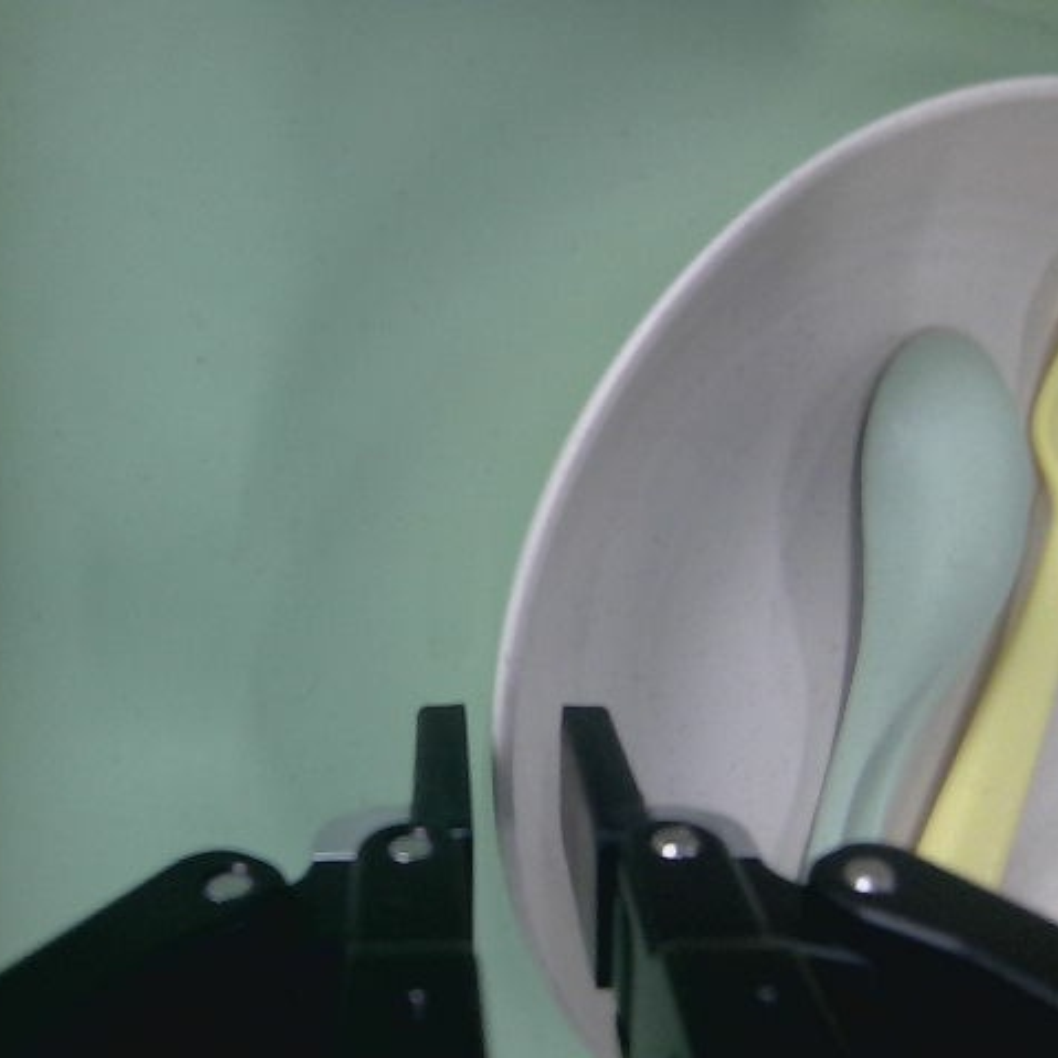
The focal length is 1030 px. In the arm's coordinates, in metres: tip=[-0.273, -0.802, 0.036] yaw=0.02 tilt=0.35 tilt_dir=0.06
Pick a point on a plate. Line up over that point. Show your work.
Plate: pixel (683, 597)
Where the gripper would land: (505, 763)
Gap right in the image: about 0.035 m
Gap up in the image: about 0.022 m
Image right, in the arm's axes = (cos(yaw), sin(yaw)) = (cos(0.02), sin(0.02)) = (1.000, 0.020)
Image up, in the arm's axes = (-sin(yaw), cos(yaw)) = (-0.020, 1.000)
Move = gap right * image right + gap up * image up = 0.035 * (1.000, 0.020) + 0.022 * (-0.020, 1.000) = (0.035, 0.023) m
Goal = tip + move = (-0.273, -0.802) + (0.035, 0.023) = (-0.238, -0.779) m
Length of the move = sqrt(0.035^2 + 0.023^2) = 0.042 m
Lined up before moving (within 0.02 m)? 0.042 >= 0.02, so no
